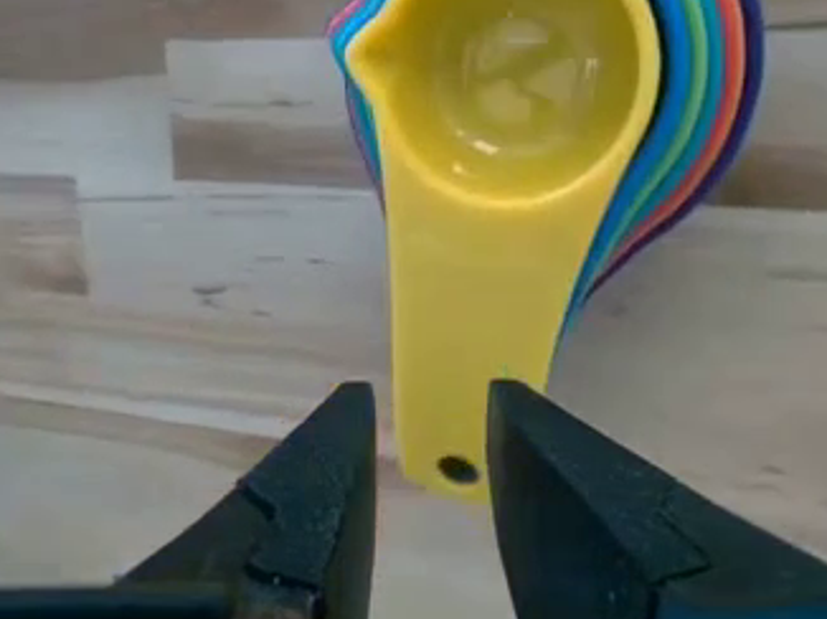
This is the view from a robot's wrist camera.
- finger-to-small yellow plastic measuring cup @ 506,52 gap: 8.7 cm
